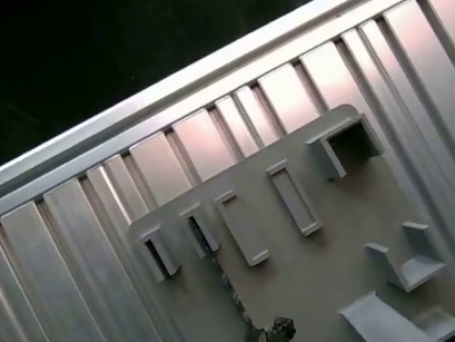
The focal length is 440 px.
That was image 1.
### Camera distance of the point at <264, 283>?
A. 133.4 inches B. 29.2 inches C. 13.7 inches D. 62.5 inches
C

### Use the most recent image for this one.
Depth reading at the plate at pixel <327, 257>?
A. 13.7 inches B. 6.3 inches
A

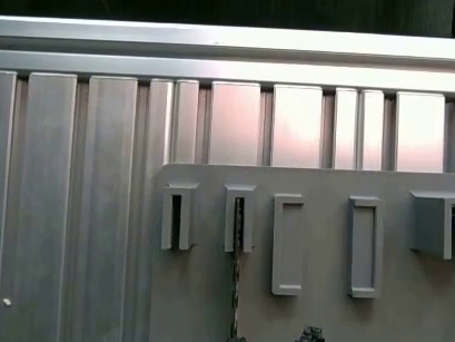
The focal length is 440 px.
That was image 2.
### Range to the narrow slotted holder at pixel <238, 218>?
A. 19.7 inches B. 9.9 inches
B

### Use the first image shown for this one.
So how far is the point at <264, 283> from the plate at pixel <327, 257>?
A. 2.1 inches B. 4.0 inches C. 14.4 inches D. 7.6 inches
A

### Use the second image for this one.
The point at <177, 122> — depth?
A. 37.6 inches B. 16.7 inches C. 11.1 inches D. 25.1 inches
C

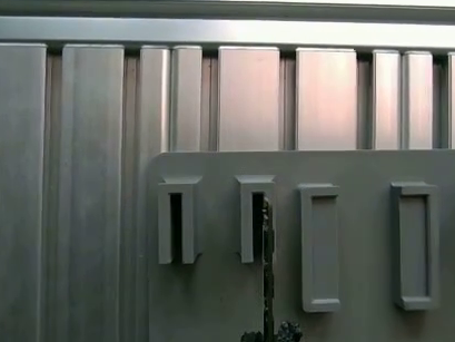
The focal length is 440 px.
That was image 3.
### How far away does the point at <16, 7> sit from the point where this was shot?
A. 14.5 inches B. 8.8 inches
B

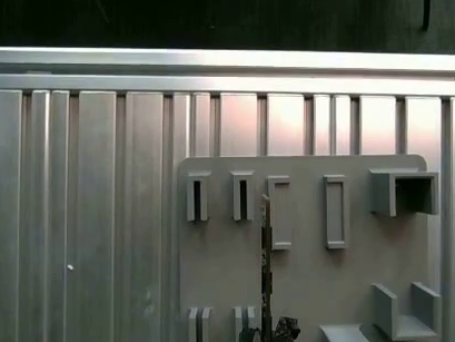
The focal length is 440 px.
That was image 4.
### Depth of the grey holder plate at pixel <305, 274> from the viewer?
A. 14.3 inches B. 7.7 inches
A

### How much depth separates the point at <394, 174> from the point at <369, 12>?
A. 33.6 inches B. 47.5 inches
A

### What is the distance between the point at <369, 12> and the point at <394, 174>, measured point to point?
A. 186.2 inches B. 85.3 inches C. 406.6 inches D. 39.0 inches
D

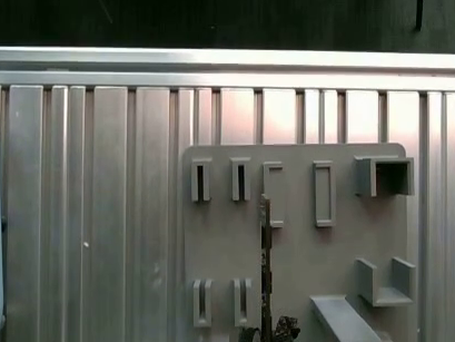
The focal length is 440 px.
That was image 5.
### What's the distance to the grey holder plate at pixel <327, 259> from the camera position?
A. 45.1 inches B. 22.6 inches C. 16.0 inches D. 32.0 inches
C

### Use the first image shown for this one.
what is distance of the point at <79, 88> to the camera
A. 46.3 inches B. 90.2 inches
A

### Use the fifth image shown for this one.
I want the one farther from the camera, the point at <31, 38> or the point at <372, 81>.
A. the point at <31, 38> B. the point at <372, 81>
A

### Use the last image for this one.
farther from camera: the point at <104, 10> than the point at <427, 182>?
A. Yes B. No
A

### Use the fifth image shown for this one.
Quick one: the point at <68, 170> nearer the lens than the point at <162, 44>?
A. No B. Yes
B

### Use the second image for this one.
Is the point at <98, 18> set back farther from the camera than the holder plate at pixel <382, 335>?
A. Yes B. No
A

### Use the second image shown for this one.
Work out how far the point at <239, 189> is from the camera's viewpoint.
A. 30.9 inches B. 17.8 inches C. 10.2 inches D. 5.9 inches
C

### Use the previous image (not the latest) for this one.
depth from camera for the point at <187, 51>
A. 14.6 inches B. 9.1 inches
A

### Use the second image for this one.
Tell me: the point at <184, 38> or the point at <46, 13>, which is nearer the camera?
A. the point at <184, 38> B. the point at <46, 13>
A

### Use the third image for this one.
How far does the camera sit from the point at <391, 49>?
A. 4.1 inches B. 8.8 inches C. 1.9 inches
B

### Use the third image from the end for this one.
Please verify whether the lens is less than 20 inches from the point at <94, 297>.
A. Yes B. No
A

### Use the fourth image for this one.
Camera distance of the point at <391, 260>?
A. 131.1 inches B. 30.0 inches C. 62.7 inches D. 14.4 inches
D

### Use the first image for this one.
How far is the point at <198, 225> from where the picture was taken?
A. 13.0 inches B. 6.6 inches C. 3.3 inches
A

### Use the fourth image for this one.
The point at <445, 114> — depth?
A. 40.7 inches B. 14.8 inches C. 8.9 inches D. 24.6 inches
B

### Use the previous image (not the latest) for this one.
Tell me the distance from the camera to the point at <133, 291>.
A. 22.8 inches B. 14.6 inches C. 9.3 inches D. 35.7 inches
B

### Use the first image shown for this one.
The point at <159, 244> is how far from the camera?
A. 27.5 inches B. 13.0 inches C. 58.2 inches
B

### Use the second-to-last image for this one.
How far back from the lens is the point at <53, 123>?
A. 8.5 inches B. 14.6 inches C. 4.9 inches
B

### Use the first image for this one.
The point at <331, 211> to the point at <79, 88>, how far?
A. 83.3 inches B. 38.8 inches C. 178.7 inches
B

